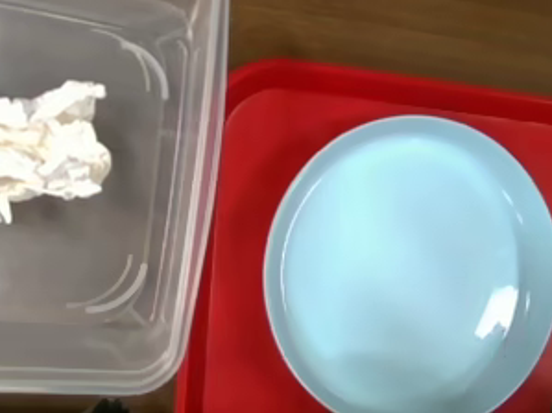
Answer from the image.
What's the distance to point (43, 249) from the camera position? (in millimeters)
325
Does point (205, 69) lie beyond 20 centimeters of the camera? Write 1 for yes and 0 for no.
1
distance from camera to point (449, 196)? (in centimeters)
36.2
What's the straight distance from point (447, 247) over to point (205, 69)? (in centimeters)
19.6
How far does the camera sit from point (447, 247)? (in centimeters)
36.1
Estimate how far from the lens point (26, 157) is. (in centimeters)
29.6
